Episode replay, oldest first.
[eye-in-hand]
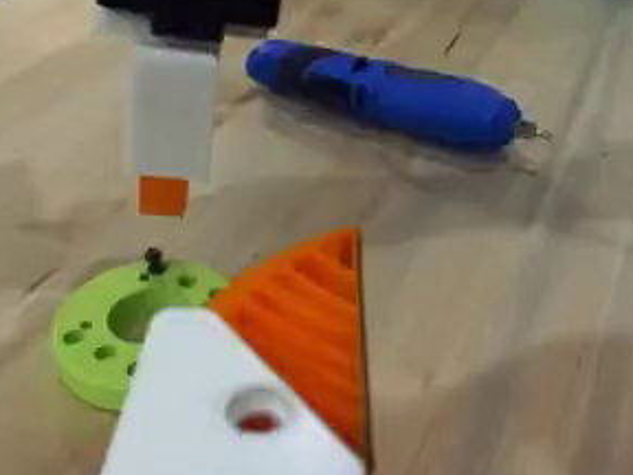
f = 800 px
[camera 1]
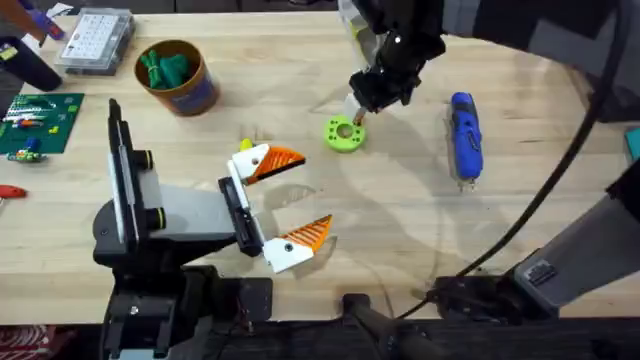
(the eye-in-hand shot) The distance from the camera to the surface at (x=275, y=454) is 10.3 centimeters.
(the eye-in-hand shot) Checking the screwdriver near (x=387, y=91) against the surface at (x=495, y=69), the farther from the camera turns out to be the surface at (x=495, y=69).
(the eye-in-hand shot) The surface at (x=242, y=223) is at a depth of 47.5 centimeters.
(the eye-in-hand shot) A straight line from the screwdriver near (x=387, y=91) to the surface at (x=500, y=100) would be 7.6 centimeters long.
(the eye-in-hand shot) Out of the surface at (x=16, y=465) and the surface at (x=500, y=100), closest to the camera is the surface at (x=16, y=465).
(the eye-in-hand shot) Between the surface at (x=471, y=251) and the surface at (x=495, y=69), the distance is 24.5 centimeters.
